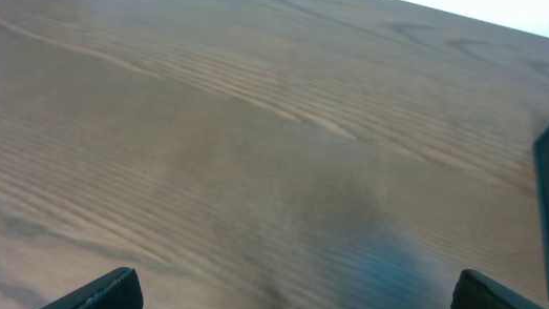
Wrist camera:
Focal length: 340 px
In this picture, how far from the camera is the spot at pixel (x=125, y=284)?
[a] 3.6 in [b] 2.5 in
a
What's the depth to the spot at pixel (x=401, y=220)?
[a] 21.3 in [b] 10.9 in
b
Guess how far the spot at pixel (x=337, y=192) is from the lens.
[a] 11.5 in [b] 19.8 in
a
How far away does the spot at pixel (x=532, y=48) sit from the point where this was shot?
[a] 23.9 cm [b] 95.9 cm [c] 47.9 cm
c
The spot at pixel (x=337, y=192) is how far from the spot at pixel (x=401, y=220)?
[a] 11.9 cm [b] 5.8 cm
b
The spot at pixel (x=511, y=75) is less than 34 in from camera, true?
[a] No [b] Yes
b
